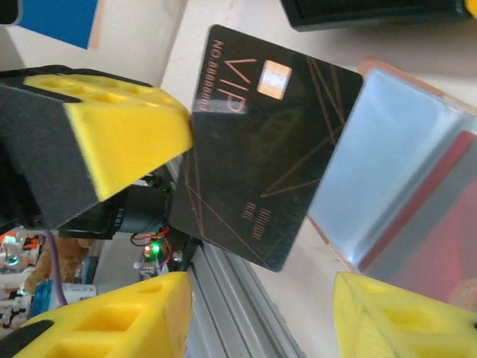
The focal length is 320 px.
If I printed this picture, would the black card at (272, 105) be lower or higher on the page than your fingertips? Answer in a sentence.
In the picture, the black card at (272, 105) appears higher than the fingertips.
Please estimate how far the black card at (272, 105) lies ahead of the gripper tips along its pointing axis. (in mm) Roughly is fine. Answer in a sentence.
Along the tool axis, the black card at (272, 105) sits beyond the tool tip by 39 millimetres.
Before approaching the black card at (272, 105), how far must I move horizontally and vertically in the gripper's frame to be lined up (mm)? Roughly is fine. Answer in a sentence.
To line the gripper up with the black card at (272, 105) in its own frame, it should move 3 millimetres right and 44 millimetres up.
